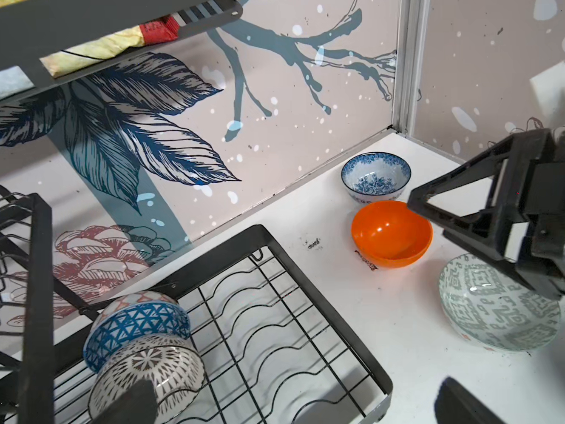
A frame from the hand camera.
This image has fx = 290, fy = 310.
Which way should the blue triangle bowl located at (138,327) slide to get closer to the centre of the photo, right or left?

Right

If the robot shifts sideways to the camera's left, does it go away from or toward the grey-green bowl located at (500,300)?

Away from

